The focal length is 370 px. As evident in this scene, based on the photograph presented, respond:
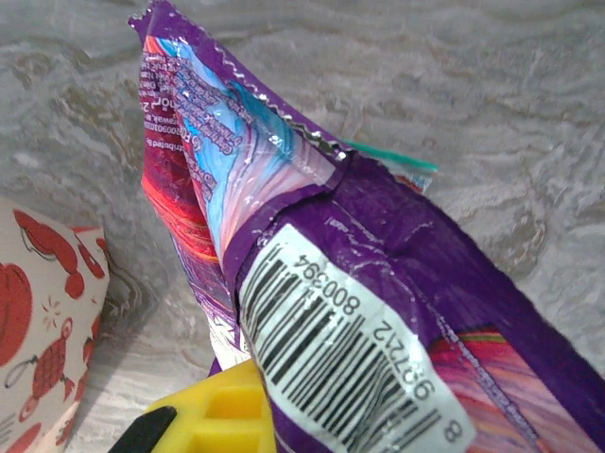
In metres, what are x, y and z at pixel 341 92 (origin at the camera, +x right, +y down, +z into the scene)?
(0.042, -0.148, 0.404)

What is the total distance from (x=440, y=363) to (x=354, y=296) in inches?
0.59

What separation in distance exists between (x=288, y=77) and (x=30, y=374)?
352mm

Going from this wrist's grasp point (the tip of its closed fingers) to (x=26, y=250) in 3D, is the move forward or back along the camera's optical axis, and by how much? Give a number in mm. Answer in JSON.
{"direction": "forward", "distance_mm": 131}

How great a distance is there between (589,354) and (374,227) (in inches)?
14.73

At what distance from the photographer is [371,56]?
1.357 feet

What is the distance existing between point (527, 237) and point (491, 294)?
1.157 feet

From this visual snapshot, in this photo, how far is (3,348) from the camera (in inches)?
7.65

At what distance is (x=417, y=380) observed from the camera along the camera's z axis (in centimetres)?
5.0

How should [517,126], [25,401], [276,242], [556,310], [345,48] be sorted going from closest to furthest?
[276,242] < [25,401] < [556,310] < [517,126] < [345,48]

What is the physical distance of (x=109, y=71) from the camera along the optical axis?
42.5cm

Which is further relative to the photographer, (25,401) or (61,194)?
(61,194)

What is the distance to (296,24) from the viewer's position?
1.407 ft

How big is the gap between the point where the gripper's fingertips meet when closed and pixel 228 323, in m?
0.03

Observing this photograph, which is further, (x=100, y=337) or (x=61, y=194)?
(x=61, y=194)

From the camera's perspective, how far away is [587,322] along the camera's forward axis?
332 mm

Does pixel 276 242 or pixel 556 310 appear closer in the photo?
pixel 276 242

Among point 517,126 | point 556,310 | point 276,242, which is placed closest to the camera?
point 276,242

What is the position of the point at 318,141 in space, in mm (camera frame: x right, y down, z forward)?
(3, -16, 70)

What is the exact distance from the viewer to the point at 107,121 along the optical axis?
0.41 meters

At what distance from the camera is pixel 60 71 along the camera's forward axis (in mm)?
428

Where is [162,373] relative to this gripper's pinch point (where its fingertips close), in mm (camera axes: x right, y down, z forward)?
(-132, 100, 246)

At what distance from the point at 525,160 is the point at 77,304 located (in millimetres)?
426

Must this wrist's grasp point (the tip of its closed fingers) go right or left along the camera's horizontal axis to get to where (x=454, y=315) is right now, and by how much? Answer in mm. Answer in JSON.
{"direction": "right", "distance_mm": 21}

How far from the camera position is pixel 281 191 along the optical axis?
0.216 ft

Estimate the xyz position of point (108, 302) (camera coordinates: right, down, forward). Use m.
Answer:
(-0.191, 0.074, 0.358)

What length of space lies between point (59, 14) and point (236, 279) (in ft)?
1.81
